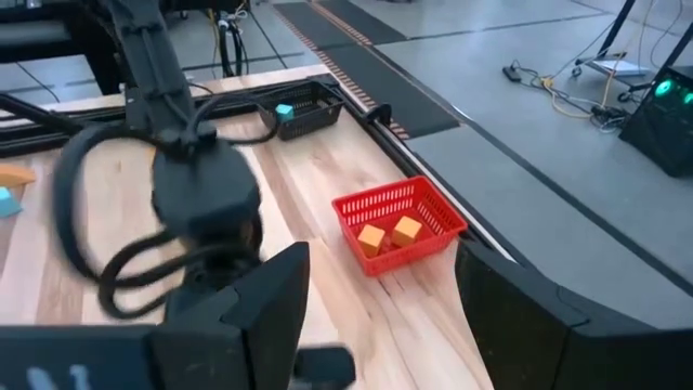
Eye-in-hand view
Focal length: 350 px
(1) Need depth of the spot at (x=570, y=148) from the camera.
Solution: roughly 227.2 cm
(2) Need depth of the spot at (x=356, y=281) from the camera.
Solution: roughly 46.2 cm
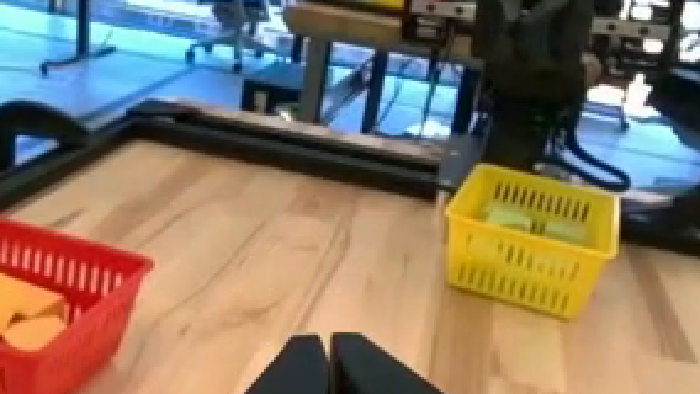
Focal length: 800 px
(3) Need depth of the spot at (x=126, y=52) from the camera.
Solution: roughly 457.5 cm
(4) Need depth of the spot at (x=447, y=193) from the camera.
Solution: roughly 75.6 cm
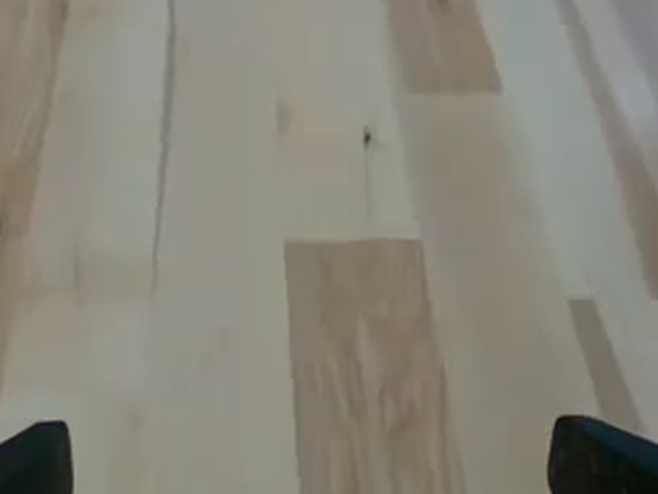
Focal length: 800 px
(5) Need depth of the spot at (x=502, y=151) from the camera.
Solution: roughly 30.8 cm
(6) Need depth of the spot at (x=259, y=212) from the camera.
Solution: roughly 27.9 cm
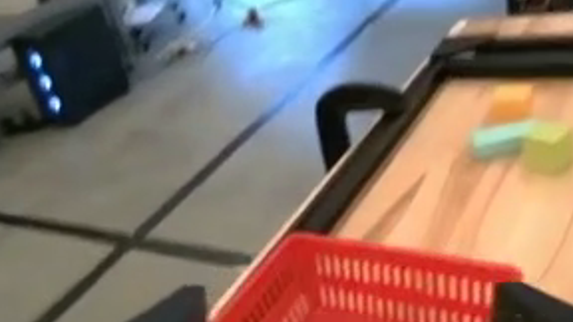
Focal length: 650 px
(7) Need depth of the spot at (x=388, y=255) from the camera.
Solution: roughly 38.7 cm
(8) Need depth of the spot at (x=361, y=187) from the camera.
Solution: roughly 56.6 cm
